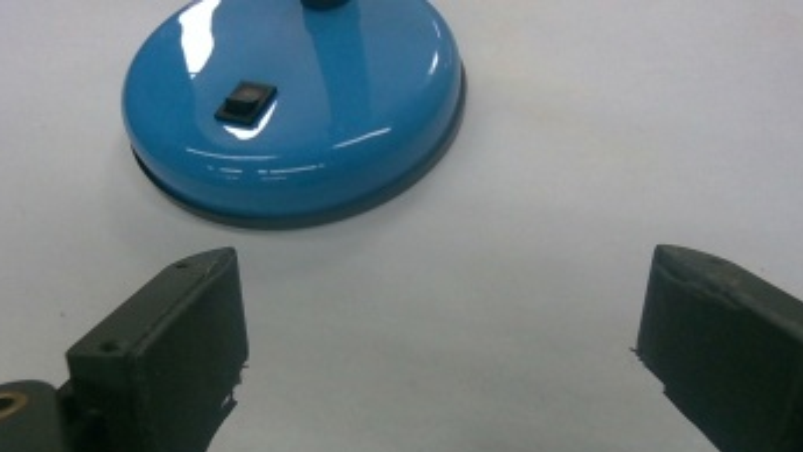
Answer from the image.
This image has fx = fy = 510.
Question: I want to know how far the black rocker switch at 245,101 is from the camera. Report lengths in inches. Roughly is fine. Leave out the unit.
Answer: 7

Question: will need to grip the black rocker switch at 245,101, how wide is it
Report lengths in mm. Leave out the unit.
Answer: 14

